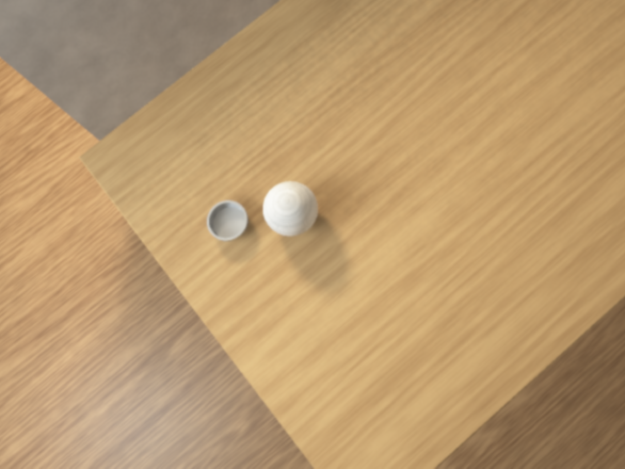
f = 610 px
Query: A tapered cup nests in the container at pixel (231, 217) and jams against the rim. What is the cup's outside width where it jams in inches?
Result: 1.8 inches
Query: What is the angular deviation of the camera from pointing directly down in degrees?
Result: 15 deg
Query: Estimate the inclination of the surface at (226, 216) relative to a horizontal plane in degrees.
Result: 0 deg
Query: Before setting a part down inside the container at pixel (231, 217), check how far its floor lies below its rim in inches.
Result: 0.6 inches
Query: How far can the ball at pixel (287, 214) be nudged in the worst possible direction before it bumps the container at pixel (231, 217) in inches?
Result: 1.0 inches
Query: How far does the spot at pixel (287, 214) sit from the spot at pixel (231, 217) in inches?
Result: 3.9 inches
